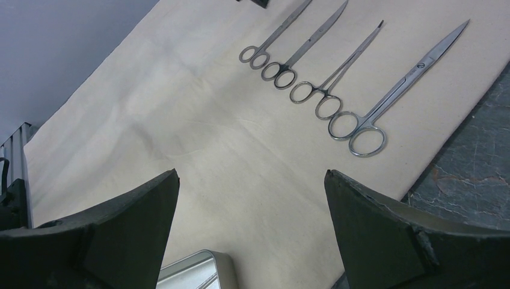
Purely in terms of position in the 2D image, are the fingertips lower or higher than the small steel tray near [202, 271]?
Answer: In the 2D image, the fingertips appear higher than the small steel tray near [202, 271].
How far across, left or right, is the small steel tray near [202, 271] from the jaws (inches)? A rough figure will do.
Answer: Roughly 2 inches to the left for the small steel tray near [202, 271].
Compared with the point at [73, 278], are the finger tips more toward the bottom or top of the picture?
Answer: The finger tips are closer to the top edge than the point at [73, 278].
